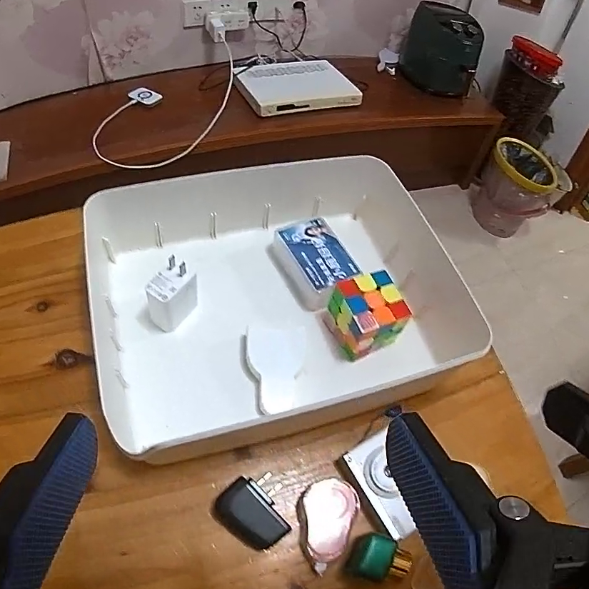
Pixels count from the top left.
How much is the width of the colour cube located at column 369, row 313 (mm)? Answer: About 70 mm
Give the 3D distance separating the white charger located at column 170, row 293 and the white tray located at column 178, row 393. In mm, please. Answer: About 85 mm
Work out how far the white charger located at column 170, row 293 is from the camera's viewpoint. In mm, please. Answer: About 359 mm
